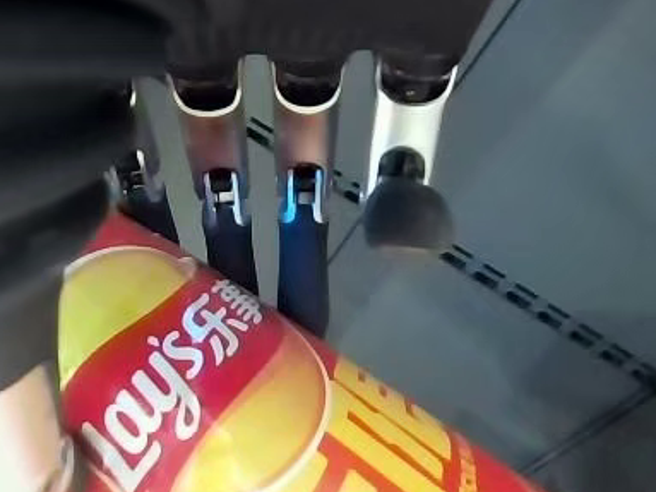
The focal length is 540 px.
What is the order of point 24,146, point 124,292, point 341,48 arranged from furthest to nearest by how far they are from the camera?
1. point 124,292
2. point 341,48
3. point 24,146

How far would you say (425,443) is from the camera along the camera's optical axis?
11.2cm

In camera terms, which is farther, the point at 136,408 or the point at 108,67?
the point at 136,408

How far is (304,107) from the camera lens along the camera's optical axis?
0.112 metres

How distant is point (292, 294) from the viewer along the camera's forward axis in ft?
0.420

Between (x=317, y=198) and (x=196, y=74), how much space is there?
0.038 m

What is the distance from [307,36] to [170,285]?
5.9cm

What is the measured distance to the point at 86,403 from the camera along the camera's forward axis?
0.321 feet

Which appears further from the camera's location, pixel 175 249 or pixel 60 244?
pixel 175 249

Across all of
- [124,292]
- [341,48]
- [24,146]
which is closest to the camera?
[24,146]

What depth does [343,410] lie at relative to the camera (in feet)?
0.362

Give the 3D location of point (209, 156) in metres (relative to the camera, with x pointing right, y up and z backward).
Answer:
(-0.027, 0.020, -0.119)

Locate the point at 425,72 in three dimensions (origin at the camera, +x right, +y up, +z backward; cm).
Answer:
(1.9, 3.3, -10.5)

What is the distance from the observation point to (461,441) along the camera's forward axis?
11.7 cm

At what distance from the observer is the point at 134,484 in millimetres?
94

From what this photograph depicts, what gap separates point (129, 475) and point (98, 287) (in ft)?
0.116

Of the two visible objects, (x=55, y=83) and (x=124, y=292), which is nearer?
(x=55, y=83)

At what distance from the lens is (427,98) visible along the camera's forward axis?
11.3 cm

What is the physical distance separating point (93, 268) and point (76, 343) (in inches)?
0.58

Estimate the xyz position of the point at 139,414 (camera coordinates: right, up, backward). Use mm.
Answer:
(-35, -31, -98)

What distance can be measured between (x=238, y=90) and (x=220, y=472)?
76mm

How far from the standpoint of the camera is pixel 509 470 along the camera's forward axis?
117 millimetres
